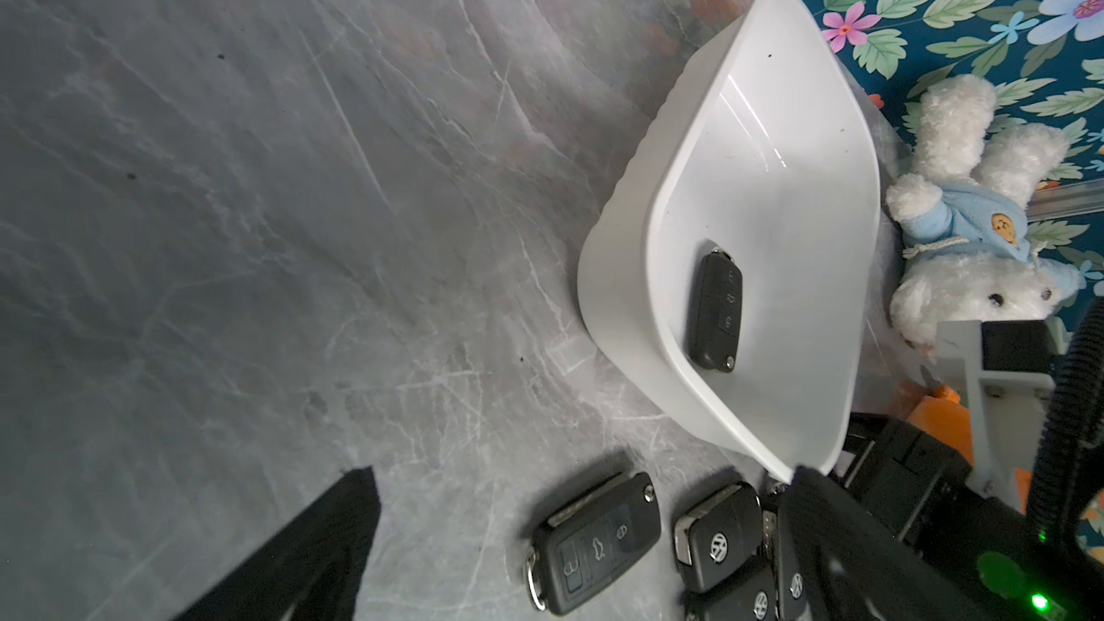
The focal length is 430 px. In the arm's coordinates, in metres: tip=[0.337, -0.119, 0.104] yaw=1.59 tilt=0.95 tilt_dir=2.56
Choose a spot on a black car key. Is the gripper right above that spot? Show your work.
Black car key: at (600, 533)
Going straight down, the gripper lands at: (446, 441)
Gap right in the image: about 0.064 m
Gap up in the image: about -0.038 m
Image right, in the arm's axes = (cos(yaw), sin(yaw)) = (cos(1.59), sin(1.59)) = (-0.019, 1.000)
Image up, in the arm's axes = (-sin(yaw), cos(yaw)) = (-1.000, -0.019)
Move = gap right * image right + gap up * image up = 0.064 * (-0.019, 1.000) + (-0.038) * (-1.000, -0.019) = (0.037, 0.065) m
Goal = tip + move = (0.337, -0.119) + (0.037, 0.065) = (0.374, -0.054) m
Distance to move = sqrt(0.037^2 + 0.065^2) = 0.075 m
Lined up (within 0.02 m)? 0.075 >= 0.02, so no
